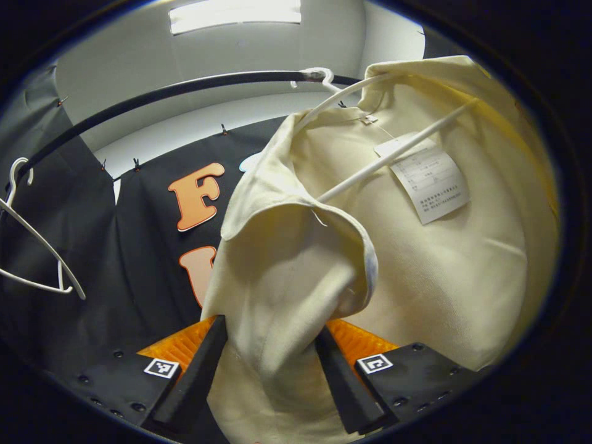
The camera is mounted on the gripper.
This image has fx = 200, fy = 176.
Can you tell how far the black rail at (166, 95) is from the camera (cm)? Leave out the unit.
14.2
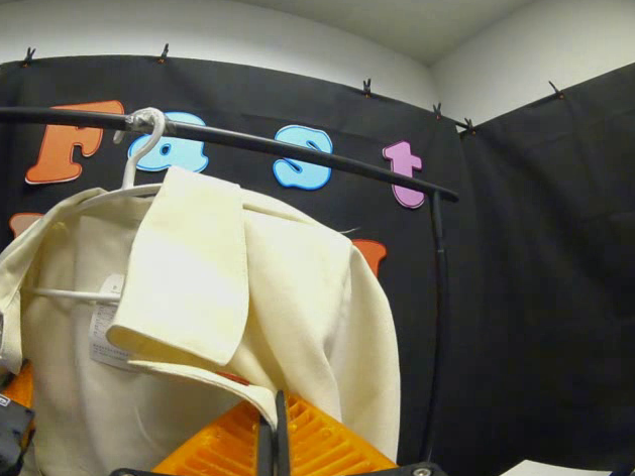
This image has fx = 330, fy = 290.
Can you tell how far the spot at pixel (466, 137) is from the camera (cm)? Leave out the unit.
155.9
